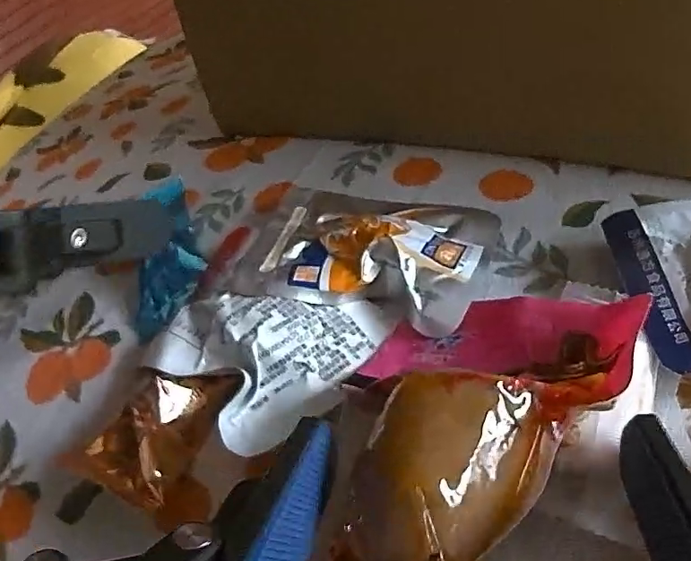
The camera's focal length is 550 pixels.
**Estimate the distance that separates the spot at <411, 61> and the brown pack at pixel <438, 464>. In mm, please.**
160 mm

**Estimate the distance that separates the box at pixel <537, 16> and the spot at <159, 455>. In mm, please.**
180 mm

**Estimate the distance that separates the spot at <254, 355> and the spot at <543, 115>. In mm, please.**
137 mm

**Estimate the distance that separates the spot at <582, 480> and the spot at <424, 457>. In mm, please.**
45 mm

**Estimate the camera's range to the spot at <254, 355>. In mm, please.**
149 mm

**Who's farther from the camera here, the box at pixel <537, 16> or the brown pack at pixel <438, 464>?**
The box

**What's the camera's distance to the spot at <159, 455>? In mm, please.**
139 mm

